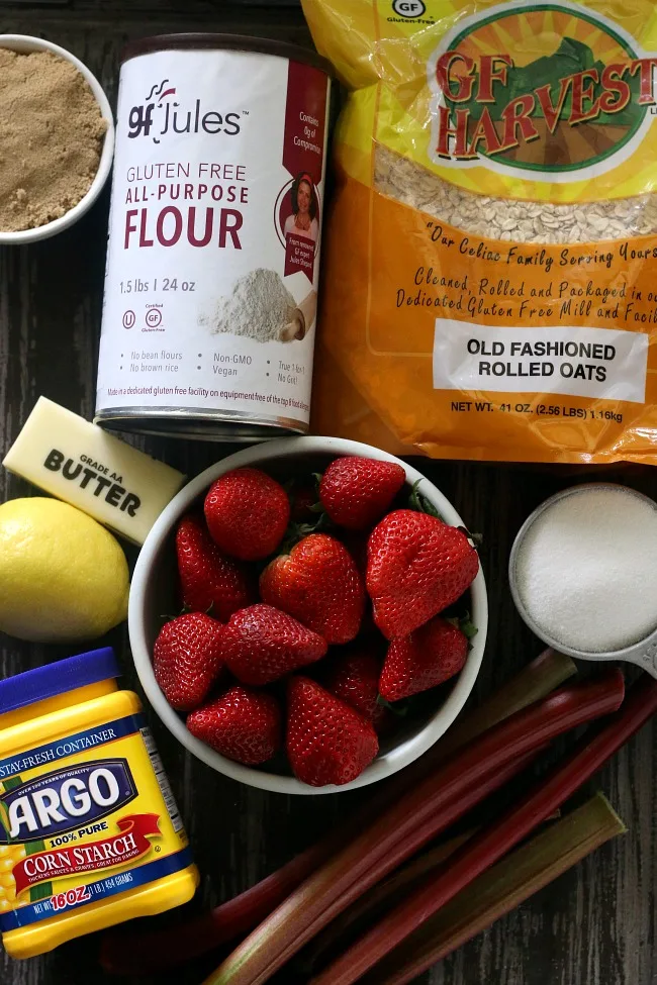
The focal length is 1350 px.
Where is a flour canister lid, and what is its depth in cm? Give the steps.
Position in the image: (226, 43)
Edges: (125, 45), (330, 64)
Apparent size = sqrt((330 - 125)^2 + (64 - 45)^2) = 206 px
Physical size ≈ 9.0 cm
Distance = focal length * physical size / apparent size = 1350 * 9.0 / 206 = 59.0 cm
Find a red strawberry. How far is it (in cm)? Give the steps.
Position in the image: (415, 570)
Edges: (385, 635), (440, 520)
Apparent size = sqrt((440 - 385)^2 + (635 - 520)^2) = 127 px
Physical size ≈ 5.5 cm
Distance = focal length * physical size / apparent size = 1350 * 5.5 / 127 = 58.5 cm
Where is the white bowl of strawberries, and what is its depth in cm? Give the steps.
Position in the image: (307, 616)
Edges: (171, 728), (447, 501)
Apparent size = sqrt((447 - 171)^2 + (728 - 501)^2) = 357 px
Physical size ≈ 15.9 cm
Distance = focal length * physical size / apparent size = 1350 * 15.9 / 357 = 60.1 cm
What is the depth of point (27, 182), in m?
0.635
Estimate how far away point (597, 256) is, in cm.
62.3
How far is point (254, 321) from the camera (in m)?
0.599
